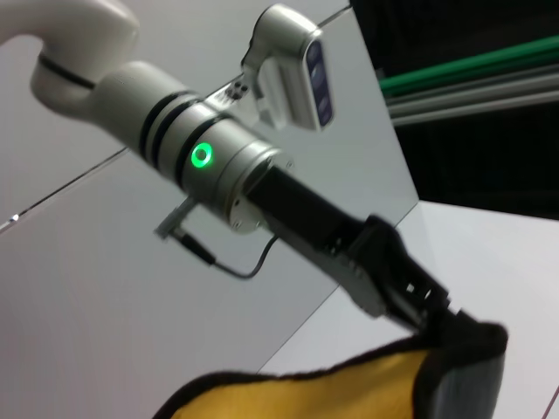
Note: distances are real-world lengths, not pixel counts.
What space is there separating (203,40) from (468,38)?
195.4 cm

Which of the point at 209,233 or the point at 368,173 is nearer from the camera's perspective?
the point at 209,233

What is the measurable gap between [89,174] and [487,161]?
2.273 meters

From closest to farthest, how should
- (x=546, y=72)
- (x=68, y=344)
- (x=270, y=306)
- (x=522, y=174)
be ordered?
1. (x=68, y=344)
2. (x=270, y=306)
3. (x=546, y=72)
4. (x=522, y=174)

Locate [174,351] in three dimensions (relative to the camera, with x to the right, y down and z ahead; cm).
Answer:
(-16.3, 20.6, 77.9)

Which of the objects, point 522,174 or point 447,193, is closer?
point 522,174

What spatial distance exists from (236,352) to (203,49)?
46.5 cm

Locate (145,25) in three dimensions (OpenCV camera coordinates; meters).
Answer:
(-0.181, -0.240, 0.690)

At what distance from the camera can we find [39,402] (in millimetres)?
658

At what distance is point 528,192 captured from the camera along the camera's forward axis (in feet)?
8.215

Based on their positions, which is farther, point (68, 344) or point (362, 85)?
point (362, 85)

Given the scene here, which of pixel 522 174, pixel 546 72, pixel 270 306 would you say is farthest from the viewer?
pixel 522 174

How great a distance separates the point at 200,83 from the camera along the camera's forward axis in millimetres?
743

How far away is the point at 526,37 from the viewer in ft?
7.158

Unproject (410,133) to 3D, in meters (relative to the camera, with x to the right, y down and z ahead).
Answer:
(0.674, -0.420, 2.848)

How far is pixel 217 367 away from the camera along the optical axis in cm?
82.8

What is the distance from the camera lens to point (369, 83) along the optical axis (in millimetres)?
921

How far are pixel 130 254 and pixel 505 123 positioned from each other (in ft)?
6.817

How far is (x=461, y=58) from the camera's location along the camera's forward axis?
245.3 centimetres

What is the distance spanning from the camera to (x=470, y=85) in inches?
91.79

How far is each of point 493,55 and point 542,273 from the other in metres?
1.742

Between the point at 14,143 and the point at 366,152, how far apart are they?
0.562 metres

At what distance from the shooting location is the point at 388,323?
0.843m
